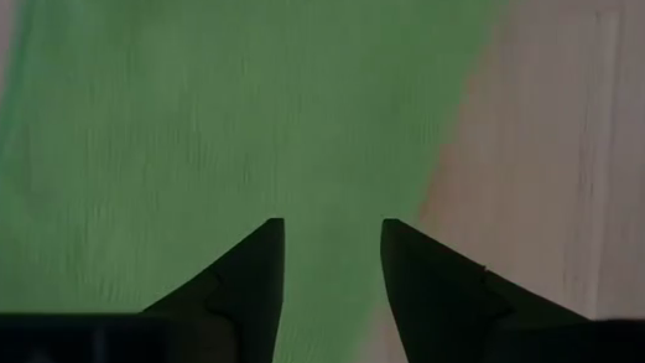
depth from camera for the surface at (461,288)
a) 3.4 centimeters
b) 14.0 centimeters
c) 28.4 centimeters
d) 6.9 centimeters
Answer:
d)
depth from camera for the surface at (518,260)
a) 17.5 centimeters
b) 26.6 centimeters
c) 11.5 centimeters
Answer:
a)
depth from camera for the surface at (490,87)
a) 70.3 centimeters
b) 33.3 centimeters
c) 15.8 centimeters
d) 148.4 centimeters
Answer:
c)
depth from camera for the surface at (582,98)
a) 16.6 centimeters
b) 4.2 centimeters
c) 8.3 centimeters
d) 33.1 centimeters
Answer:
a)
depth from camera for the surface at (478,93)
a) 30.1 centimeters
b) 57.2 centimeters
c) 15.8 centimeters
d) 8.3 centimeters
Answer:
c)
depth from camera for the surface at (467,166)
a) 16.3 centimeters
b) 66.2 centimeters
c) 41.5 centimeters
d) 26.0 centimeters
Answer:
a)
